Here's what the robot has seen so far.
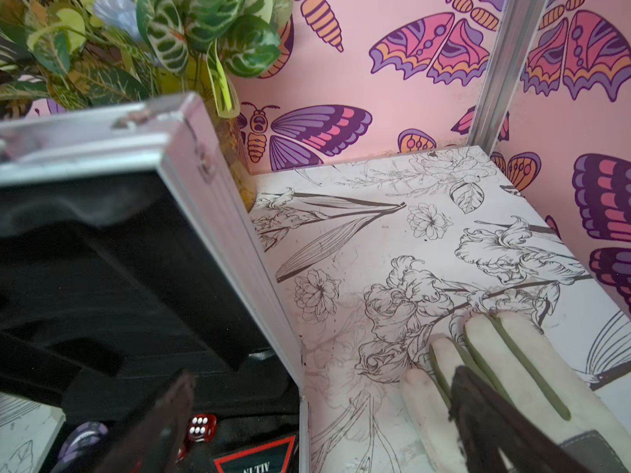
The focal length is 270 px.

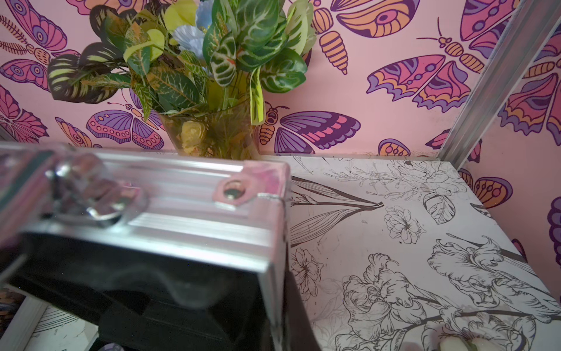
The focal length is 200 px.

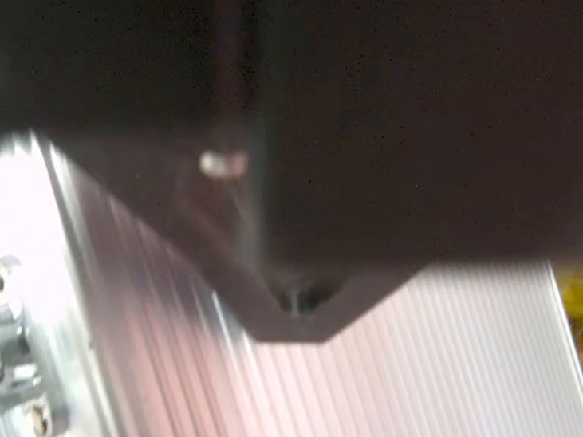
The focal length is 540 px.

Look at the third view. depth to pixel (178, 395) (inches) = 4
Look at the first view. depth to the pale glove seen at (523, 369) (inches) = 9
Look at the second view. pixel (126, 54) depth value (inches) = 8
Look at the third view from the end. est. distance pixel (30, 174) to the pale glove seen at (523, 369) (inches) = 12
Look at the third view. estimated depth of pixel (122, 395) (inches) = 4
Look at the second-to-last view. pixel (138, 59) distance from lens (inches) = 10
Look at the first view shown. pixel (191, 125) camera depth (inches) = 3
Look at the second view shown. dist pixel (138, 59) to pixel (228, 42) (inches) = 6
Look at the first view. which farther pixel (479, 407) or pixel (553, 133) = pixel (553, 133)
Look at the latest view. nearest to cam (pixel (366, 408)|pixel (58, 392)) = pixel (58, 392)
